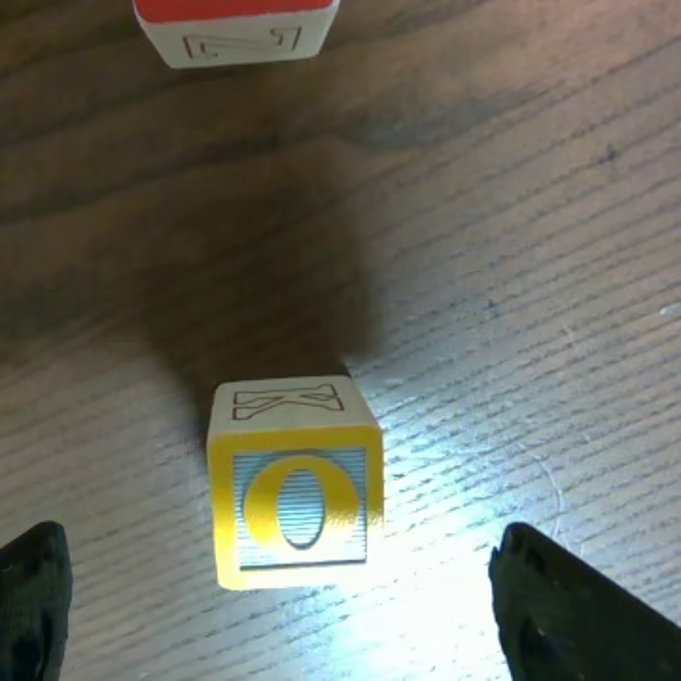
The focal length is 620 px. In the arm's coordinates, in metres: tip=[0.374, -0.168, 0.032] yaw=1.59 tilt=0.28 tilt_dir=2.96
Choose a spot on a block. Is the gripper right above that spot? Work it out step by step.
Block: pixel (296, 434)
Going straight down, the gripper lands at: (267, 527)
Error right in the picture ~ 0.005 m
Error up in the picture ~ 0.017 m
Picture right, in the arm's axes = (cos(yaw), sin(yaw)) = (cos(1.59), sin(1.59)) = (-0.019, 1.000)
Picture up, in the arm's axes = (-sin(yaw), cos(yaw)) = (-1.000, -0.019)
Move = error right * picture right + error up * picture up = 0.005 * (-0.019, 1.000) + 0.017 * (-1.000, -0.019) = (-0.017, 0.005) m
New position = tip + move = (0.374, -0.168) + (-0.017, 0.005) = (0.357, -0.163) m
Length of the move = sqrt((-0.017)**2 + 0.005**2) = 0.018 m
Lined up (within 0.02 m)? 0.018 < 0.02, so yes
